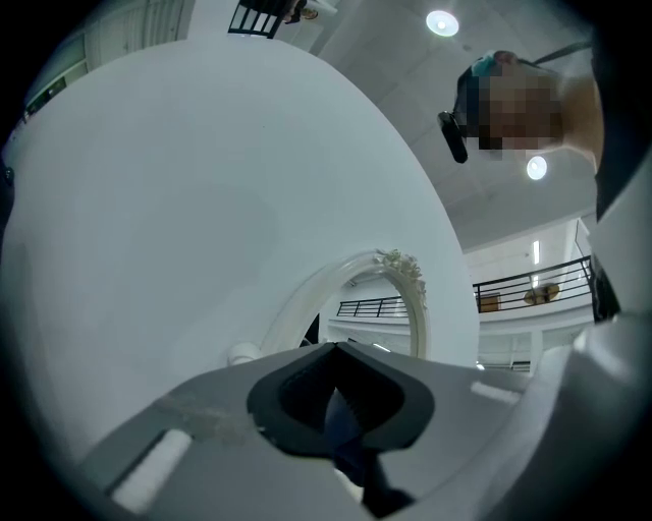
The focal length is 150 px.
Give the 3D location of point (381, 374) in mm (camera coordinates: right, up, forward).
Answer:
(25, -53, 63)

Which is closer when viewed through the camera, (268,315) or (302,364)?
(302,364)

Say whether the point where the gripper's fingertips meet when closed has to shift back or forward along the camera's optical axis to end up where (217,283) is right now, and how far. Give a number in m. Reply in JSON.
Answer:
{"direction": "forward", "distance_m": 0.128}

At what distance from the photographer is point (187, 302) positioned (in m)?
0.204

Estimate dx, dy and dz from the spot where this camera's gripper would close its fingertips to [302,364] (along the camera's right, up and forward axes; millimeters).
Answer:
(-23, -2, -34)

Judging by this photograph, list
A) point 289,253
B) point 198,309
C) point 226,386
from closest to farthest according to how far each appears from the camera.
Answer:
point 226,386 → point 198,309 → point 289,253

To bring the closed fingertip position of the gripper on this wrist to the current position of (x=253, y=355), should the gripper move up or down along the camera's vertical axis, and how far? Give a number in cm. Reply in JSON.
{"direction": "down", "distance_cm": 9.6}

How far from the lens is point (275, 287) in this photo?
0.946 ft

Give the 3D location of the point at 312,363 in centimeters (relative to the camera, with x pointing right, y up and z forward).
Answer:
(-1.0, -5.7, 8.0)

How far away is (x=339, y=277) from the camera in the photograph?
325 millimetres

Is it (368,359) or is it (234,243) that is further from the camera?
(234,243)

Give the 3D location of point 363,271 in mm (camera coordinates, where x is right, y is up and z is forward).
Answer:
(82, -16, 370)

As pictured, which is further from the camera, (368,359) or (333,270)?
(333,270)

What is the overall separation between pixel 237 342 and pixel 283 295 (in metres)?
0.122

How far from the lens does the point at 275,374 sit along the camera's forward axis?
0.208 ft

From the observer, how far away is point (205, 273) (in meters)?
0.230

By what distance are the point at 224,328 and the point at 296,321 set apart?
0.130 m

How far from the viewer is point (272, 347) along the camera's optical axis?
23.3 cm

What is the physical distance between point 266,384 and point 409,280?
496mm

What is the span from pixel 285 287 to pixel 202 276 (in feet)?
0.515

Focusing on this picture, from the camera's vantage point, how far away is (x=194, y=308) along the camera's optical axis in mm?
208

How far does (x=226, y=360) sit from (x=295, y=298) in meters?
0.172

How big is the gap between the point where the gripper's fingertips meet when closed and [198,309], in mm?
255

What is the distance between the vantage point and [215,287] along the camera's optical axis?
23.5cm

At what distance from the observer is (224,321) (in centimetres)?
23.1

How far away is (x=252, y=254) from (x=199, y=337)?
0.178 metres

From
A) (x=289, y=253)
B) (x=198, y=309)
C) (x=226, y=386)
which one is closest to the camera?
(x=226, y=386)
